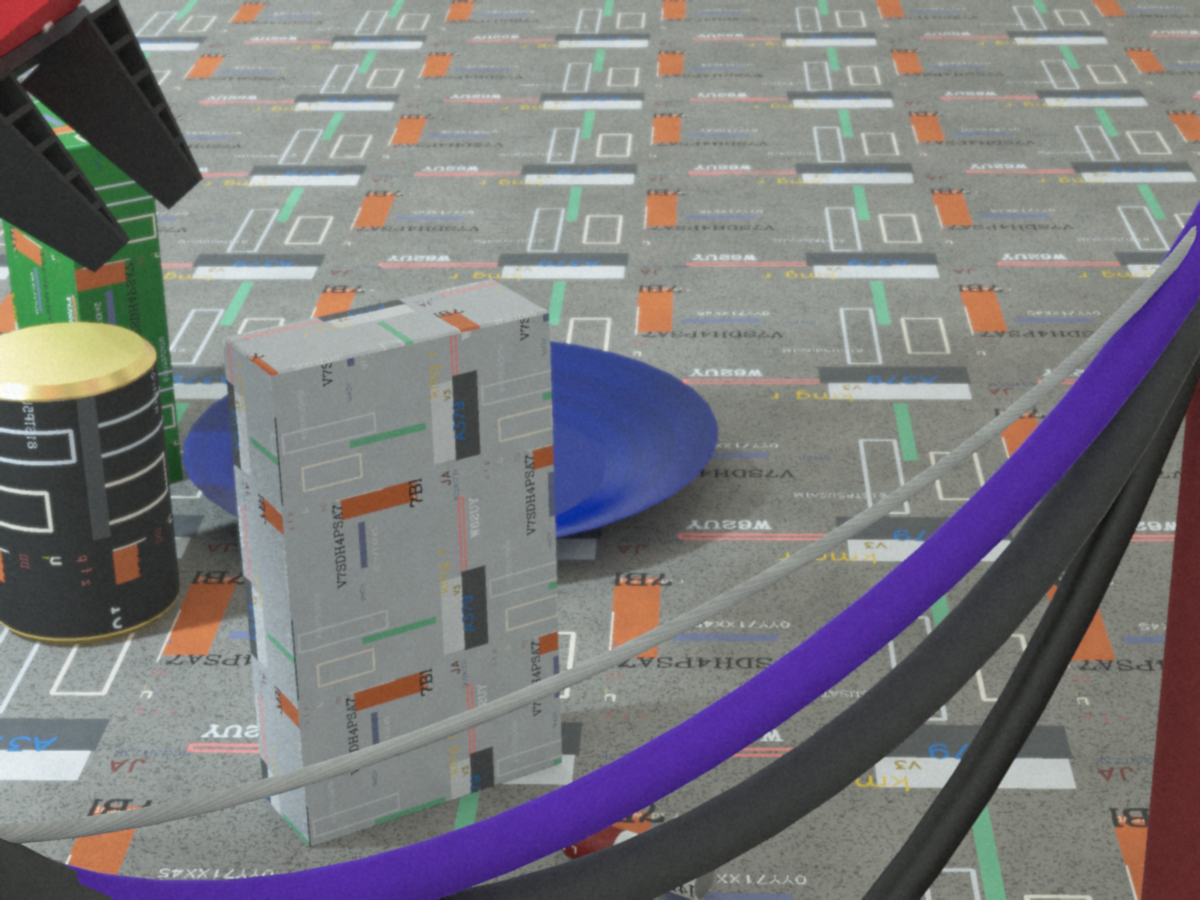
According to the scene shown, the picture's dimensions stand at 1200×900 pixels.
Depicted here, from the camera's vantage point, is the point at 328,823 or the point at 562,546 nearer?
the point at 328,823

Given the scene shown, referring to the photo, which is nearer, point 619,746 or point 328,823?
point 328,823

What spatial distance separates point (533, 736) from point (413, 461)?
122 mm

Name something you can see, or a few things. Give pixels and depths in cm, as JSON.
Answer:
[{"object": "box", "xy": [397, 546], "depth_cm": 74.7}]

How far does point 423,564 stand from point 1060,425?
1.095ft

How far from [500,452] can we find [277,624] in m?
0.09

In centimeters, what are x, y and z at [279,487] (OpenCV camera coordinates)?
(-10.0, 1.2, 71.6)

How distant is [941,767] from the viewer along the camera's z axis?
0.81 metres

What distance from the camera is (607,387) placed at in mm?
1097

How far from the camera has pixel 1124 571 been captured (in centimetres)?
94.5

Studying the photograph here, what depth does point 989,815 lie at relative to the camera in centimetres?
78.1

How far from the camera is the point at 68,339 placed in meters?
0.90

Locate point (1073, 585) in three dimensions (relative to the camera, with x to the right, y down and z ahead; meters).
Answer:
(0.099, 0.028, 0.480)

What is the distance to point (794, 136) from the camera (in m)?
1.53

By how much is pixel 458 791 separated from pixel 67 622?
7.62 inches

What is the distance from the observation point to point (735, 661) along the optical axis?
0.88 m

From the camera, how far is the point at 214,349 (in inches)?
46.96

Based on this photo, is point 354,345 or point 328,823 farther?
point 328,823
